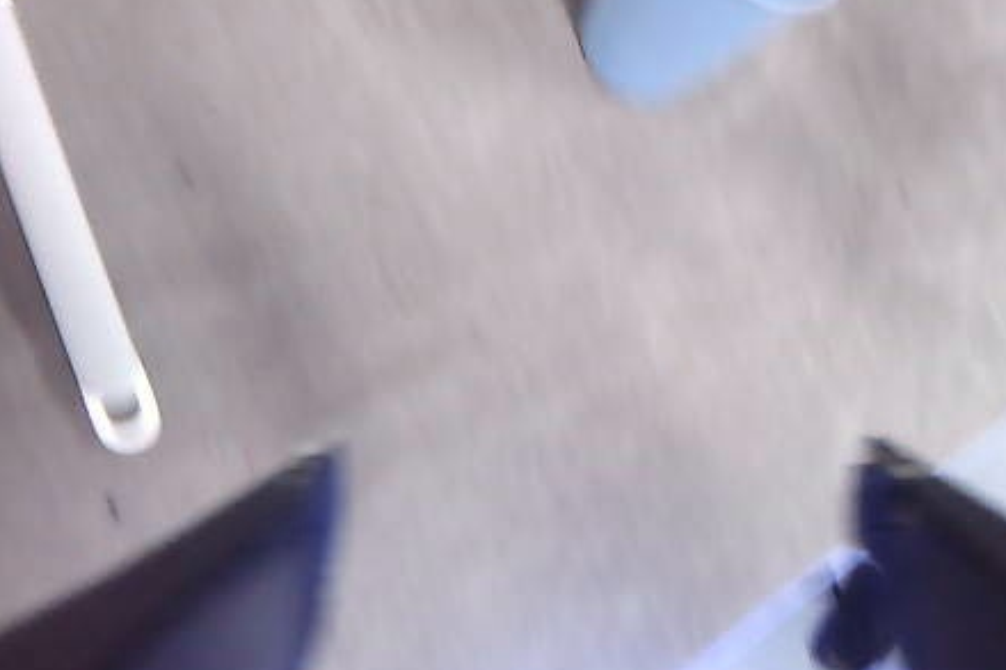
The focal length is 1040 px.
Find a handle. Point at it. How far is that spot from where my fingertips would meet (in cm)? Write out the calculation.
Where the fingertips would meet: at (608, 516), depth ≈ 12.3 cm
Handle: at (113, 380), depth ≈ 33.4 cm
Ahead = object depth − fingertip depth = 33.4 − 12.3 = 21.1 cm
Right of the fingertips ≈ -15.7 cm
Down from the fingertips ≈ 0.7 cm
Straight-line distance = √(ahead² + right² + down²) = √(21.1² + (-15.7)² + 0.7²) = 26.3 cm
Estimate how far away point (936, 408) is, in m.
0.495
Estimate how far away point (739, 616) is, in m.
0.410
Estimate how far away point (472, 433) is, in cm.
38.9
